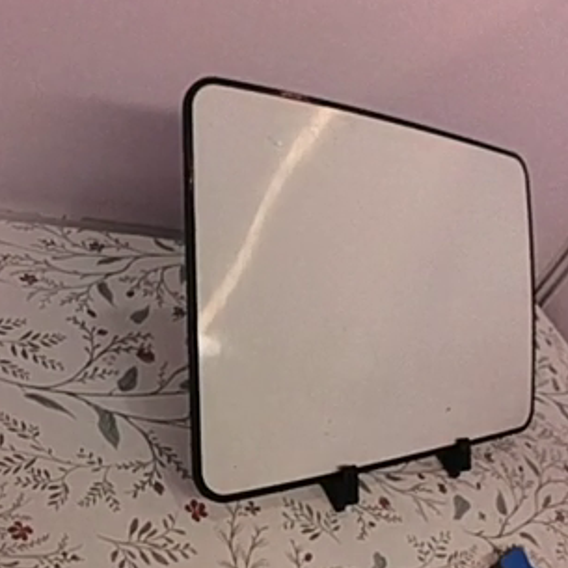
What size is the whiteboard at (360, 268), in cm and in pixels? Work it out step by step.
Real span: about 28.9 cm
Edges: (357, 111), (364, 469)
Span in the image = sqrt((364 - 357)^2 + (469 - 111)^2) = 358 px
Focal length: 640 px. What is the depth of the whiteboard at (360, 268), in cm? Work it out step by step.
Depth = focal length * real span / span in the image = 640 * 28.9 / 358 = 51.7 cm
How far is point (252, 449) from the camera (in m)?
0.444
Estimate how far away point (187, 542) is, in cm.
42.3
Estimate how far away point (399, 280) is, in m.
0.511
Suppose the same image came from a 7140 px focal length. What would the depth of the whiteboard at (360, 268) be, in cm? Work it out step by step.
Depth = focal length * real span / span in the image = 7140 * 28.9 / 358 = 576.4 cm
